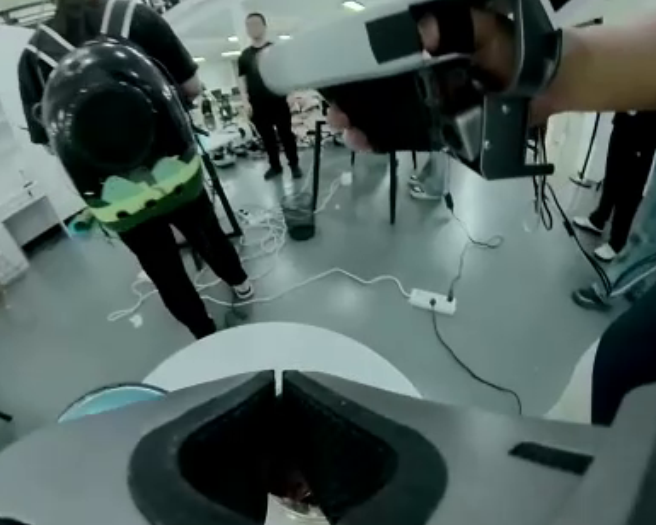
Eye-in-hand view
Prompt: Report the depth value at the spot at pixel (445, 283).
Response: 1.57 metres

Prompt: Who's closer to the camera, the spot at pixel (74, 254) or the spot at pixel (45, 288)?
Response: The spot at pixel (45, 288)

Prompt: Is the spot at pixel (287, 225) more in the foreground than the spot at pixel (360, 196)? Answer yes or no.
Response: Yes

